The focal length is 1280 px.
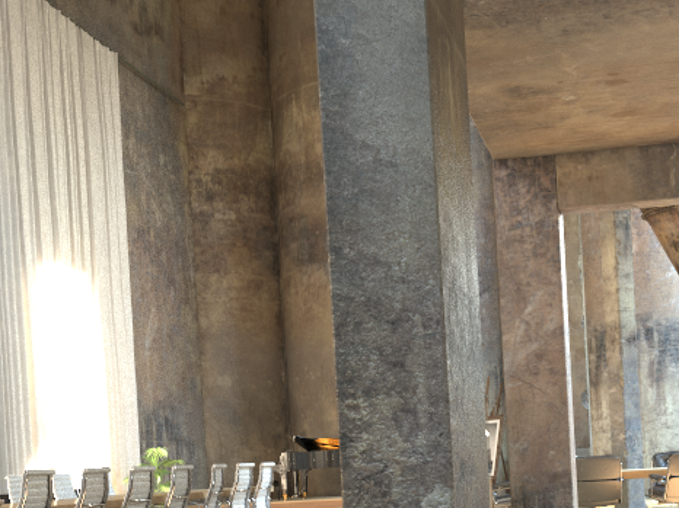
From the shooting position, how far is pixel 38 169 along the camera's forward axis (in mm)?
20933

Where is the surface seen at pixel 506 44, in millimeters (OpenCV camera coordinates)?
(1190, -1459, 9447)

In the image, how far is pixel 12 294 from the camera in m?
19.6

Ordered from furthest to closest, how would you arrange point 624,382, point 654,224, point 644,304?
point 644,304 > point 654,224 > point 624,382

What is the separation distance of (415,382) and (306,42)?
78.0ft

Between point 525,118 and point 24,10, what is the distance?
39.3 feet

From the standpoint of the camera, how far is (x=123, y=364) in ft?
76.1

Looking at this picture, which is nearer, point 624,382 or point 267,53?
point 624,382

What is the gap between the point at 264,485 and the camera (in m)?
13.7

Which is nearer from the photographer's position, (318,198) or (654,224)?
(654,224)

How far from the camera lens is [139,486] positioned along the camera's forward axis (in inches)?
405

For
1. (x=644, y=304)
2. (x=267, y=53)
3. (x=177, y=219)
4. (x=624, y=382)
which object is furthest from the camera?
(x=267, y=53)

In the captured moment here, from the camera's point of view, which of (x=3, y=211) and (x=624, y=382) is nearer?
(x=624, y=382)

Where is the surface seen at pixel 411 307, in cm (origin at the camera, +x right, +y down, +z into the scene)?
(28, 21, 500)

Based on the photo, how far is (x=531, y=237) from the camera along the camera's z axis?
41.6 feet

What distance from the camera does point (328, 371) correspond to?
2703 cm

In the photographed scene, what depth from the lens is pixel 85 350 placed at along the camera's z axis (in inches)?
857

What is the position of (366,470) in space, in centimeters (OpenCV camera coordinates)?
(10, 84, 495)

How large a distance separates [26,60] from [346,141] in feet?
55.3

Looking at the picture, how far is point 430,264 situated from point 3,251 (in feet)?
50.5

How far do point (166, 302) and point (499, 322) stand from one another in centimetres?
703

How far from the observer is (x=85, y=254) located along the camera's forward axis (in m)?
22.2

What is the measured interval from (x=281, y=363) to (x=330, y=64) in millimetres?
23860
